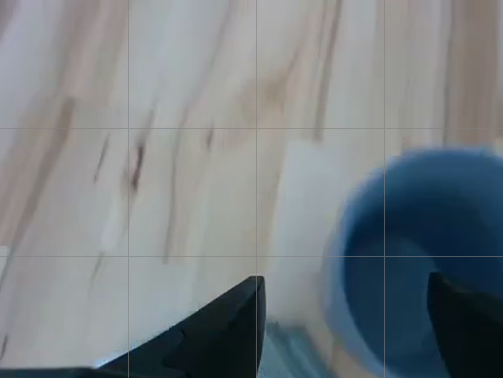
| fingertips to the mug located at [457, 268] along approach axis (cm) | 8.5 |
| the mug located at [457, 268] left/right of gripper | right |
